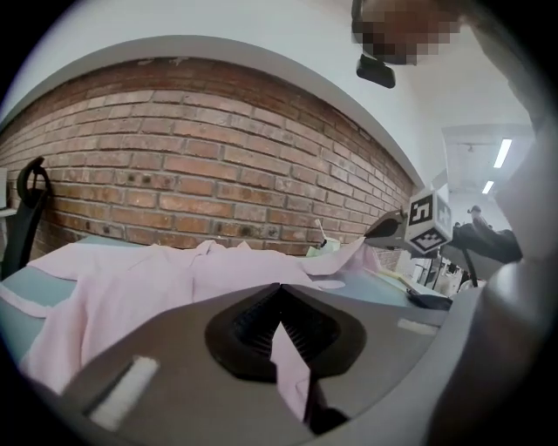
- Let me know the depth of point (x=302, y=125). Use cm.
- Approximately 45.0 centimeters.
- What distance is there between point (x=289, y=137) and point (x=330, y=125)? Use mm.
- ~243 millimeters
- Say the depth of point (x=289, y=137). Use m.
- About 0.439 meters from the camera.
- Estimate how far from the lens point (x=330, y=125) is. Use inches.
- 19.5 inches from the camera.
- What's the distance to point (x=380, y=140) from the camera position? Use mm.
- I'd say 561 millimeters.
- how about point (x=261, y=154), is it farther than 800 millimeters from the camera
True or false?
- False
